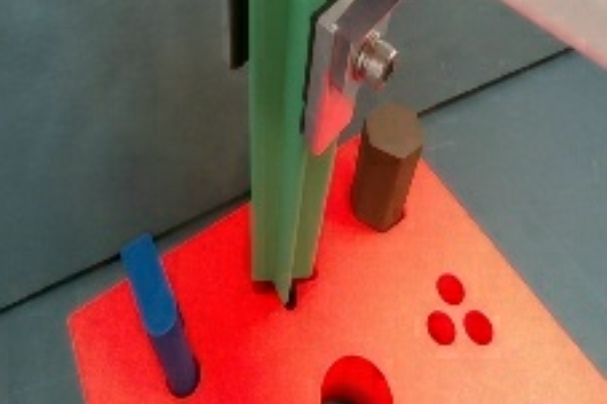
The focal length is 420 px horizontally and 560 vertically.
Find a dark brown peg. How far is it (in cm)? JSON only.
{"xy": [391, 143], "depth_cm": 22.2}
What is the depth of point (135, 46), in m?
0.294
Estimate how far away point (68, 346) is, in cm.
27.6
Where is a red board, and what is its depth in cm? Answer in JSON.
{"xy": [455, 370], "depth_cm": 21.3}
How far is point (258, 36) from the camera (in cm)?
13.7
